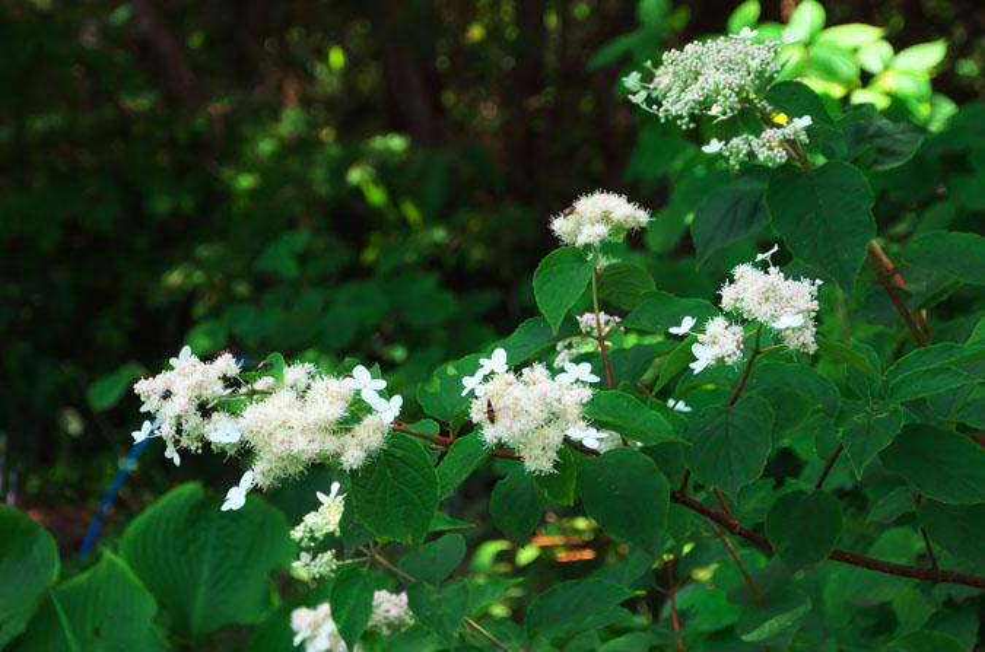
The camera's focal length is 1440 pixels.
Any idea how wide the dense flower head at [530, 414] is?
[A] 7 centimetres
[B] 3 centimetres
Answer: A
